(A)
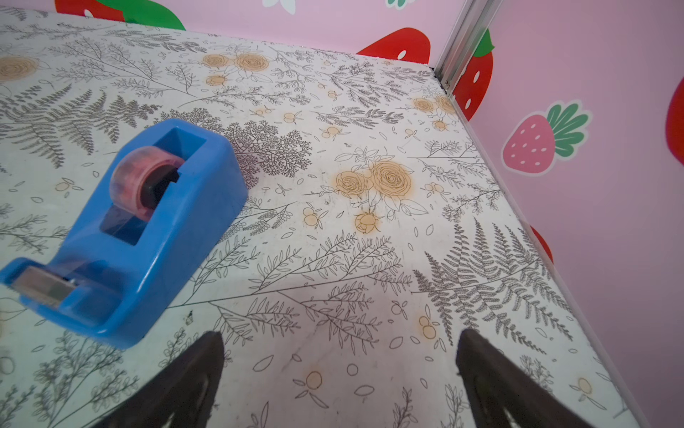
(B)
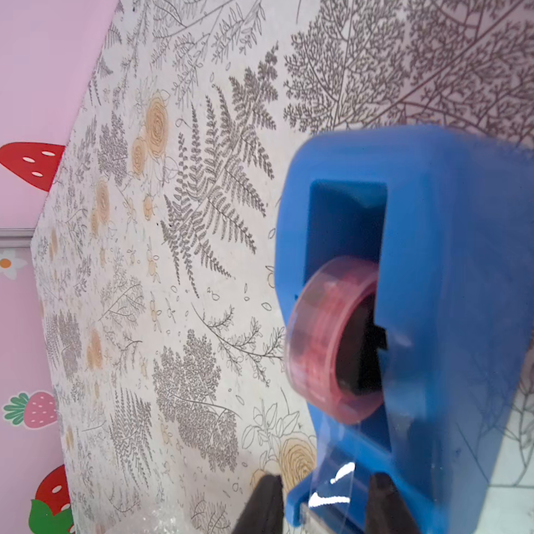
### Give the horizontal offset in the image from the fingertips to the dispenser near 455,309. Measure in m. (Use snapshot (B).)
Right: 0.025 m.

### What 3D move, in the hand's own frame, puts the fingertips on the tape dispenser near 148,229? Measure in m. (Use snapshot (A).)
Left: 0.100 m, up: 0.024 m, forward: 0.044 m.

